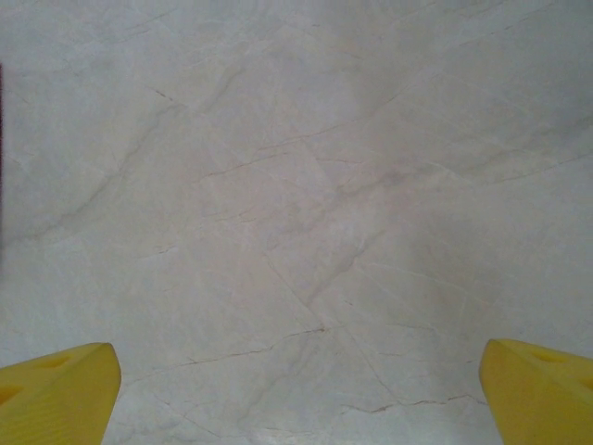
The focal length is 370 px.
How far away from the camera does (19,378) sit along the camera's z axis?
0.072 m

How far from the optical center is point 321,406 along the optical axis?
215 millimetres

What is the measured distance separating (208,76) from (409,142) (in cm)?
14.3

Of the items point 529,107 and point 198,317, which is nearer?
point 529,107

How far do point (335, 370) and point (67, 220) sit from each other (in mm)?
244

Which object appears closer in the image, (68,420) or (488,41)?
(68,420)

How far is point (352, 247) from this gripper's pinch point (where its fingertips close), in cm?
12.5

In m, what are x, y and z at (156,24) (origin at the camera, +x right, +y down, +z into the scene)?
(-0.101, -0.148, 0.268)

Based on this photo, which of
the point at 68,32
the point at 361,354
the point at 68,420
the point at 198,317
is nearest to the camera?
the point at 68,420

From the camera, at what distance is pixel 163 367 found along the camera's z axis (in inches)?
10.16

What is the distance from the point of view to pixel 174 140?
259 millimetres

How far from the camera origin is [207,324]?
245 mm

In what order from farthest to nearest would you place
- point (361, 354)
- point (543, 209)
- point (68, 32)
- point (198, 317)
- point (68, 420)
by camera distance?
point (68, 32), point (198, 317), point (361, 354), point (543, 209), point (68, 420)

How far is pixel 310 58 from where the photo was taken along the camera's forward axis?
22.3 cm

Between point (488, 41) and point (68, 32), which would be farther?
point (68, 32)

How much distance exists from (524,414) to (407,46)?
0.189m

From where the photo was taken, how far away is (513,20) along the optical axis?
0.184 m

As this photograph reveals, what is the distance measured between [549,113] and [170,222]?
234 mm

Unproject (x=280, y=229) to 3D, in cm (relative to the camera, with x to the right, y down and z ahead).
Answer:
(-0.7, 0.4, 22.8)

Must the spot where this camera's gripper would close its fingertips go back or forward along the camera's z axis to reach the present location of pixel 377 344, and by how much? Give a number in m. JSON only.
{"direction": "forward", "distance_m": 0.112}

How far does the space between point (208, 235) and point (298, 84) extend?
11.4 centimetres

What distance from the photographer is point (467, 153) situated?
190mm

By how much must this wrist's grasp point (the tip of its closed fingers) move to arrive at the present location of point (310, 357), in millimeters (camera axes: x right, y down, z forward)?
(10, 45, 126)

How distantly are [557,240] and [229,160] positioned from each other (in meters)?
0.190

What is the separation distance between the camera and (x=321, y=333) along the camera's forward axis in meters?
0.217

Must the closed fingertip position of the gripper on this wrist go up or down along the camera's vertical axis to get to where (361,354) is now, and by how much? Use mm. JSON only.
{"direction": "down", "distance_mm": 40}

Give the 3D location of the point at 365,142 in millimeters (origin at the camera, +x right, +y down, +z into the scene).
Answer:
(42, -47, 210)
